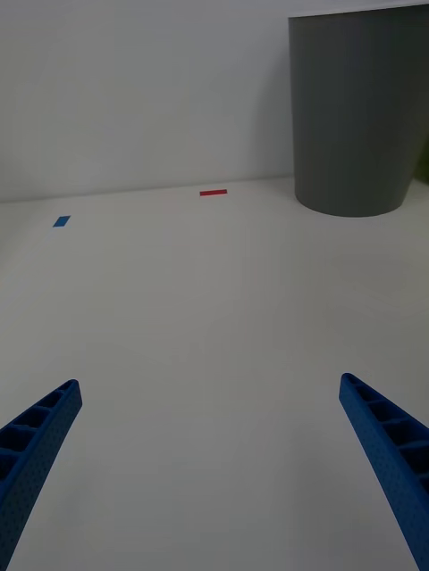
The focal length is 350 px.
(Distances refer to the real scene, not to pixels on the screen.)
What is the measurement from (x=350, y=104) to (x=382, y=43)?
0.059 meters

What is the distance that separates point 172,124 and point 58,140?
19.1 centimetres

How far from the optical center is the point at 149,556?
18.7cm

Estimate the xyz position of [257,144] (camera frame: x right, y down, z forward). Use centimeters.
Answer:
(7.6, -24.5, 59.7)

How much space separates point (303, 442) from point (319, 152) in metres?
0.359

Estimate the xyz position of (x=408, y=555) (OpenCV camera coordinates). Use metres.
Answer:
(0.101, 0.138, 0.180)

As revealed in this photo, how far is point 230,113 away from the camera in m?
0.564

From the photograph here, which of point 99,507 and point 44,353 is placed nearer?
point 99,507

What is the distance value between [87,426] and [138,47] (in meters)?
0.511

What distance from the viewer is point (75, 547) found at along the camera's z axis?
0.194 metres

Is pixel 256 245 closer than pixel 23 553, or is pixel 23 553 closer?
pixel 23 553

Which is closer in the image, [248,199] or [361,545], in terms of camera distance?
[361,545]

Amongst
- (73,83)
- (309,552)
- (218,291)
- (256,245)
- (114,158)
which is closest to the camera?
(309,552)

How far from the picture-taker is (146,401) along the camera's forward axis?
0.266 metres

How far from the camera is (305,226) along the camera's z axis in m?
0.473

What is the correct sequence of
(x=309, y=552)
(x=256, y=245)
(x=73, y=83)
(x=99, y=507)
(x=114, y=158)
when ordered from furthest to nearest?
(x=114, y=158)
(x=73, y=83)
(x=256, y=245)
(x=99, y=507)
(x=309, y=552)

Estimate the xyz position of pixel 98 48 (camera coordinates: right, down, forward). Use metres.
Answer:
(-0.165, -0.345, 0.501)

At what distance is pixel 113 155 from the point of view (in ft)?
1.948

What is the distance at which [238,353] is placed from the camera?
0.974ft

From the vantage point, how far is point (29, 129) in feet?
1.859

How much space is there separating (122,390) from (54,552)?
10.7 centimetres

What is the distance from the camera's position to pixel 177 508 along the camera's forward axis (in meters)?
0.206

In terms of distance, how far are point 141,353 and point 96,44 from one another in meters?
0.462
